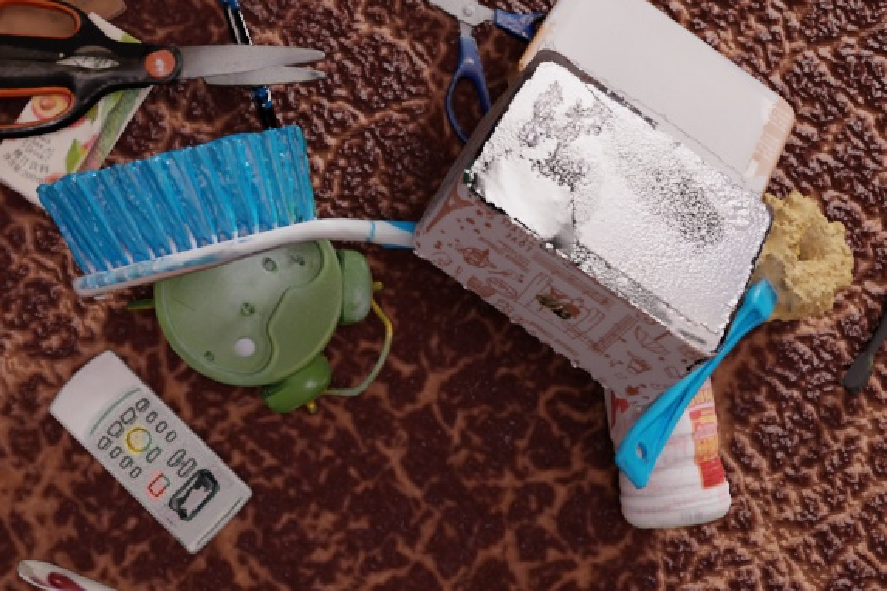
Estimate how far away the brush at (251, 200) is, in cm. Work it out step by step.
Opposite edges: (73, 281), (414, 227)
True size across the view ≈ 20.7 cm
Size in the image = √((414 − 73)² + (281 − 227)²) = 345 px
Focal length ≈ 1420 px
Depth = focal length × true size / size in the image = 1420 × 20.7 / 345 = 85.2 cm
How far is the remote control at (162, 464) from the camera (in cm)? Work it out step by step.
Opposite edges: (74, 373), (226, 526)
True size across the view ≈ 13.6 cm
Size in the image = √((226 − 74)² + (526 − 373)²) = 216 px
Depth = focal length × true size / size in the image = 1420 × 13.6 / 216 = 89.4 cm
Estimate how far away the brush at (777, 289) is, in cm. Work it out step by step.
Opposite edges: (813, 199), (641, 488)
True size across the view ≈ 20.8 cm
Size in the image = √((813 − 641)² + (488 − 199)²) = 336 px
Depth = focal length × true size / size in the image = 1420 × 20.8 / 336 = 87.9 cm
